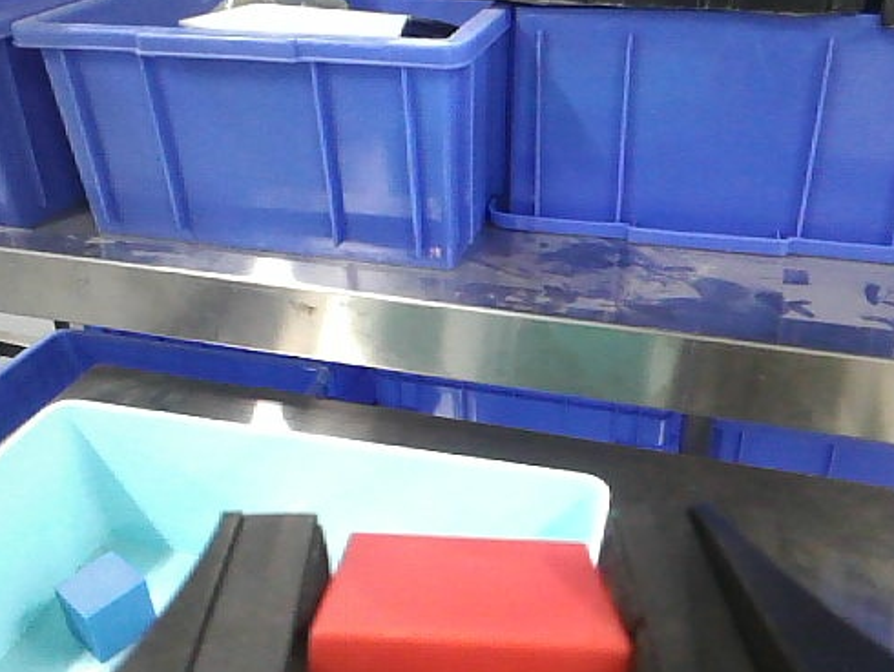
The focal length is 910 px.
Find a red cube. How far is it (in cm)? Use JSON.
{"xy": [471, 656], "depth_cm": 10.3}
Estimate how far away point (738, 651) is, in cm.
8.8
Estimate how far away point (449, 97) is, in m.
0.619
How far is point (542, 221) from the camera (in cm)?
73.7
